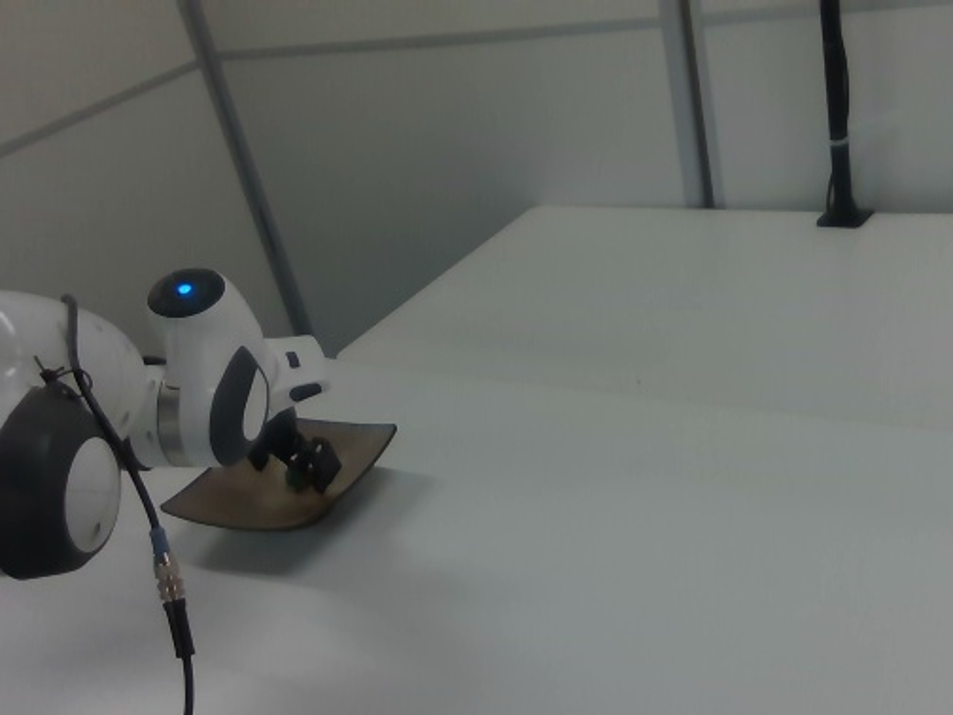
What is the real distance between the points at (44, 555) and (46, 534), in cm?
1.4
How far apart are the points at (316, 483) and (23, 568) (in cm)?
66.2
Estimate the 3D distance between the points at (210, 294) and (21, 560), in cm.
44.8
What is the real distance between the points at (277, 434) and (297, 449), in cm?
4.2
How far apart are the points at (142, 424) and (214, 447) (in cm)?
6.5
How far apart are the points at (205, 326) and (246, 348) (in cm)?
6.0
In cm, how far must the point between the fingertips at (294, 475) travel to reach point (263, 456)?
4.2
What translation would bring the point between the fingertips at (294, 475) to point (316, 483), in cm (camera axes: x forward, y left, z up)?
-3.5, -3.6, -0.8
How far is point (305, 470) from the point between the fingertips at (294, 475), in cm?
7.3
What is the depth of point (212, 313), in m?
1.039
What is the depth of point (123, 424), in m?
0.829
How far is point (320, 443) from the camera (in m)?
1.252
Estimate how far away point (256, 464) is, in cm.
134.1
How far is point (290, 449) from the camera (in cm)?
125.4
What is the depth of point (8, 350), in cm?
71.0
